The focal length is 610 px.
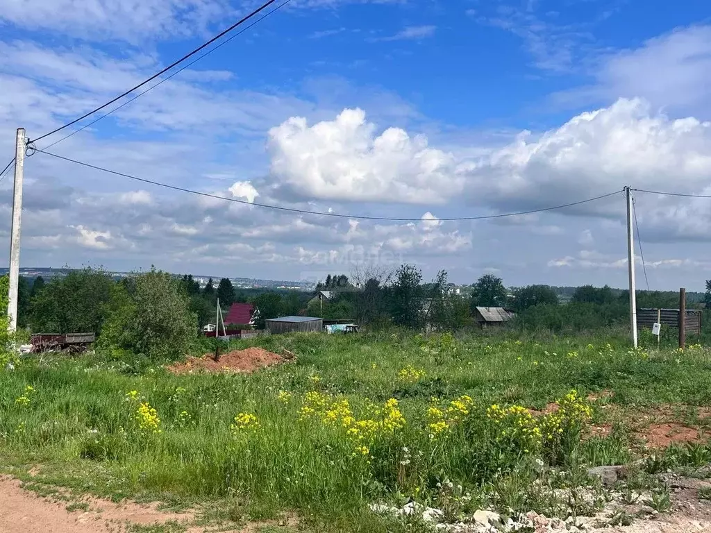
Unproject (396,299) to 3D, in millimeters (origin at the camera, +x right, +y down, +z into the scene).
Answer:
(3314, 2646, 48875)

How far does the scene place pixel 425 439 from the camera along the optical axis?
6.14 m

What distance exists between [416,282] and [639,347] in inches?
1170

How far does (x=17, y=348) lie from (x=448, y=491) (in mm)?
11395

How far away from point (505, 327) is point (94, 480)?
31.5 m

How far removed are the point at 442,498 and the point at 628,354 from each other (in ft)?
43.6

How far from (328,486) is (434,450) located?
1185 millimetres

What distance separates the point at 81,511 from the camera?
5211 mm

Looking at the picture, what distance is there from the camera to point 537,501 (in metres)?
4.87

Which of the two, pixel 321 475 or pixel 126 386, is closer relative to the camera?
pixel 321 475

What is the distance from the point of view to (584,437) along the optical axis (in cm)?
732

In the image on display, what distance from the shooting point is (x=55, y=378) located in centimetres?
1132

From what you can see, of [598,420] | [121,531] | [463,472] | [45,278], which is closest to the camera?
[121,531]

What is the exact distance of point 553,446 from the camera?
6.34 meters

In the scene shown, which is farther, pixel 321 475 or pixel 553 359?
pixel 553 359

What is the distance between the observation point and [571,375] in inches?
496

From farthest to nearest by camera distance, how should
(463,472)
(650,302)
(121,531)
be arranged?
1. (650,302)
2. (463,472)
3. (121,531)

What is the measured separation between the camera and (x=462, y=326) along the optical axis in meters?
45.2

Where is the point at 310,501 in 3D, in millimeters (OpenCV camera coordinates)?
(-373, 1956, 5070)

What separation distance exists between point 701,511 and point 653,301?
46.9 meters

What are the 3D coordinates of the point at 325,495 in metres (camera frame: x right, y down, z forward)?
(-0.25, 1.91, 5.09)

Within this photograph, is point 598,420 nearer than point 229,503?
No

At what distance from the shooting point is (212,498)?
17.6ft
